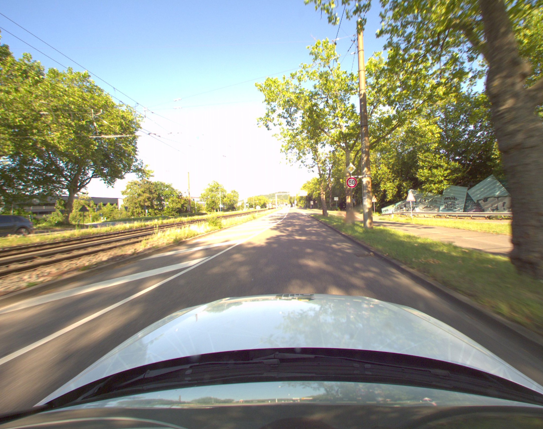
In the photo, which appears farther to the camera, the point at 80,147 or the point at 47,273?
the point at 80,147

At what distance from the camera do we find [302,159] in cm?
2849

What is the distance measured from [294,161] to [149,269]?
21.2 meters

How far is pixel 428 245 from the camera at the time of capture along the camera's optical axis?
310 inches

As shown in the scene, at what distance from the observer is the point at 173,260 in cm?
725

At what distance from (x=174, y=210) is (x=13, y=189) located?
52.4 metres

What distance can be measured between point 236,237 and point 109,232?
10.8 meters

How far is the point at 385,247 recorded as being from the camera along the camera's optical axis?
6.94m

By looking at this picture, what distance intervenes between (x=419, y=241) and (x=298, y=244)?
4645mm

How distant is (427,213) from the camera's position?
27.6 m

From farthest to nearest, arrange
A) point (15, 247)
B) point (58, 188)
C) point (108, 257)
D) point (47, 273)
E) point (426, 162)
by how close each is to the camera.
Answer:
1. point (58, 188)
2. point (426, 162)
3. point (15, 247)
4. point (108, 257)
5. point (47, 273)

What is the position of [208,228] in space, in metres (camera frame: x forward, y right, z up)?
(13.98, -3.54, -0.79)

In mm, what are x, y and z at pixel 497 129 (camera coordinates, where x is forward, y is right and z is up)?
(3588, 3817, 1402)

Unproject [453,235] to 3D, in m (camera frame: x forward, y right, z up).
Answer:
(10.41, 8.60, -1.00)

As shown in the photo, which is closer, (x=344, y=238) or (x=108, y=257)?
(x=108, y=257)

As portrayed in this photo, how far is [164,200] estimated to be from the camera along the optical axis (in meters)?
78.8

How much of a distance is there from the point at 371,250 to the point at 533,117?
15.9 ft

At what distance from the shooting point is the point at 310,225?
18490 mm

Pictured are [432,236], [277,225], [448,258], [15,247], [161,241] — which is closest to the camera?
[448,258]

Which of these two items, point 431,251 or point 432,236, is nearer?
point 431,251

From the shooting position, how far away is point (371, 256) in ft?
22.5

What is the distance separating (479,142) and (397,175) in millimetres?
11848

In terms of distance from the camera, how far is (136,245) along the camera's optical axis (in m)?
9.41
